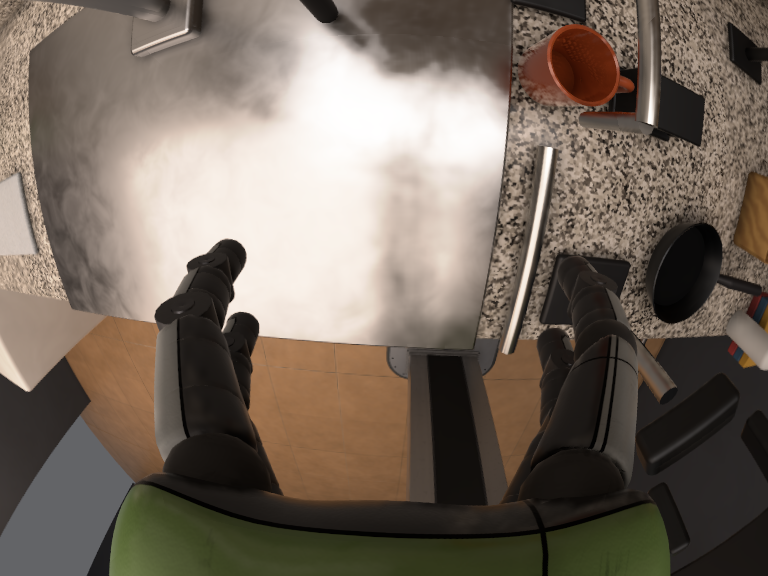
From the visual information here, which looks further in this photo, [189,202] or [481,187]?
[189,202]

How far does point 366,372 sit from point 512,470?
153.8 cm

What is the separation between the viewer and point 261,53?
261 millimetres

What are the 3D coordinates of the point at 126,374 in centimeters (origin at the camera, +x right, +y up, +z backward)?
(-203.8, -68.5, -192.8)

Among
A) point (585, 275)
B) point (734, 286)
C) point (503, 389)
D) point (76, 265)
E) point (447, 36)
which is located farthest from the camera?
point (503, 389)

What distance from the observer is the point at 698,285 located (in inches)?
13.39

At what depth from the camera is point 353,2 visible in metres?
0.23

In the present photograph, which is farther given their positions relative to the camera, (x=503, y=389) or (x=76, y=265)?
(x=503, y=389)

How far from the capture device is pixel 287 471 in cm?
227.9

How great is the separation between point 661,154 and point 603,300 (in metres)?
0.38

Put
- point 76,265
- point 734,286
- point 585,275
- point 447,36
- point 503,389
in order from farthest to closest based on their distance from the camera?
1. point 503,389
2. point 76,265
3. point 734,286
4. point 447,36
5. point 585,275

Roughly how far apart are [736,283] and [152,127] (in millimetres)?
867

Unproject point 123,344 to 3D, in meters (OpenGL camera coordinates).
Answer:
(-1.866, -0.405, -1.767)

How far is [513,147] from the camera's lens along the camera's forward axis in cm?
30.1

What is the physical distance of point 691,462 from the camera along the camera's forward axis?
1.02 m

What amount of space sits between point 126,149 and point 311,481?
8.923 feet

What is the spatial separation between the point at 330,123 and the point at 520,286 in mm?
277

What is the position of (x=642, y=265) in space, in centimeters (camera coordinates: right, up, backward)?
(35.9, 3.1, -34.9)

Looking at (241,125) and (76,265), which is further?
(76,265)

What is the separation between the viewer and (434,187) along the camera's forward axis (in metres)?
0.32

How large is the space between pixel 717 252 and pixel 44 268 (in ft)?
4.04

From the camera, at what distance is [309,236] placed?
35.8 cm

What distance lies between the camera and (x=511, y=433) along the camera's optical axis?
187.7 cm
